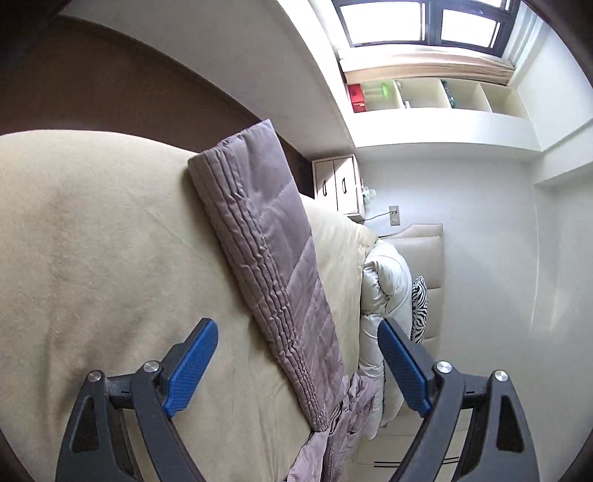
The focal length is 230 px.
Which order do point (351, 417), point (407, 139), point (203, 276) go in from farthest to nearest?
1. point (407, 139)
2. point (351, 417)
3. point (203, 276)

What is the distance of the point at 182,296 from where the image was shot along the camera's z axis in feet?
0.391

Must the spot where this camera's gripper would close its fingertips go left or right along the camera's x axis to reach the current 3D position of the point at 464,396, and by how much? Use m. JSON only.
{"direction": "right", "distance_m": 0.059}

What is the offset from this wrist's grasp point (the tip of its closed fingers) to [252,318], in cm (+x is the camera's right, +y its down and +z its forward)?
(-3.7, 2.0, 5.7)

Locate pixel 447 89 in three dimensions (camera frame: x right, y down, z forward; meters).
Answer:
(1.355, -1.468, 1.278)

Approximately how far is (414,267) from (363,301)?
0.927 meters

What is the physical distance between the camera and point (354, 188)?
164.9 cm

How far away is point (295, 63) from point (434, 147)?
1456 millimetres

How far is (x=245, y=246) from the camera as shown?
0.508 ft

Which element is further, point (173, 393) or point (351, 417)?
point (351, 417)

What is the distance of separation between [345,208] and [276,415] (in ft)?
5.261

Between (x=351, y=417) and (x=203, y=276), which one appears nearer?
(x=203, y=276)

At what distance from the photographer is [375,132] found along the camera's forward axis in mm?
1572

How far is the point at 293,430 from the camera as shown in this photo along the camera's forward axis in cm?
23.9

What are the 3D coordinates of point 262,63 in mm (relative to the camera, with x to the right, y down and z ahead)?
(-121, -693, 607)

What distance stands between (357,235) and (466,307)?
5.258 feet

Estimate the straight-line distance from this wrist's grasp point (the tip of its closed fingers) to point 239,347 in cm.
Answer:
6.8

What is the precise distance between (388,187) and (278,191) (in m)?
1.990

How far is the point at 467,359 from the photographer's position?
1547 mm

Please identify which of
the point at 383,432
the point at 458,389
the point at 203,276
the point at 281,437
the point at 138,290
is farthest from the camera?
the point at 383,432

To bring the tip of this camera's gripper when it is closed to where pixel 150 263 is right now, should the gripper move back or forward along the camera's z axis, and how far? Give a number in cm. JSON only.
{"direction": "back", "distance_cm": 3.1}

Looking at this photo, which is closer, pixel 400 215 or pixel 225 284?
pixel 225 284

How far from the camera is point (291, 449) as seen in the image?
228mm

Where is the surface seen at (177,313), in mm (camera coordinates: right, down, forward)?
(-68, 34, 115)

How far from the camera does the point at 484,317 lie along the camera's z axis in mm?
1518

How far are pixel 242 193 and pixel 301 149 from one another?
1.531 metres

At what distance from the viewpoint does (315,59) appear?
23.88 inches
